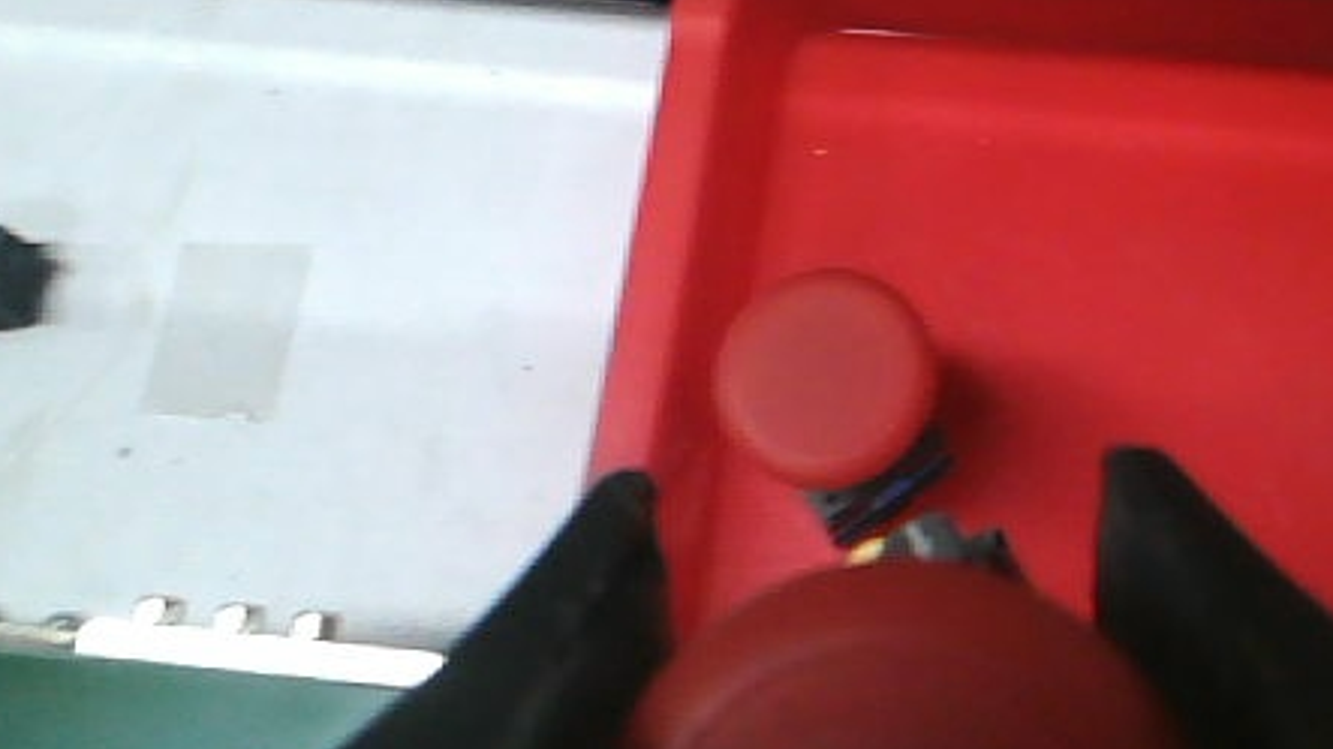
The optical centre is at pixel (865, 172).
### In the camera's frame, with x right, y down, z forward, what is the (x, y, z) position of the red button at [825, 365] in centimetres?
(-0.7, 3.3, 25.2)

